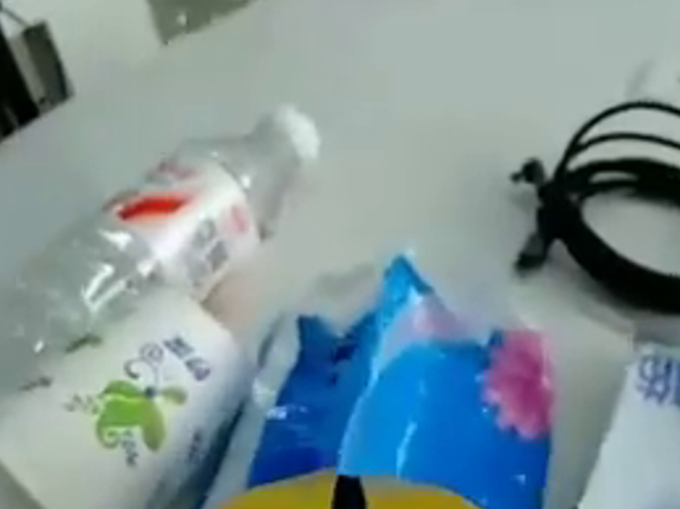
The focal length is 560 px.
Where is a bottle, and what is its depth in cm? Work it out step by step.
Position in the image: (198, 216)
Endpoints: (136, 189), (211, 290)
Span in pixels = sqrt((211 - 136)**2 + (290 - 189)**2) = 126 px
Actual span ~ 5.2 cm
Distance = focal length * actual span / span in pixels = 560 * 5.2 / 126 = 23.1 cm
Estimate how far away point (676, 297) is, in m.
0.182
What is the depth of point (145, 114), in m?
0.412
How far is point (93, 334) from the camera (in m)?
0.155
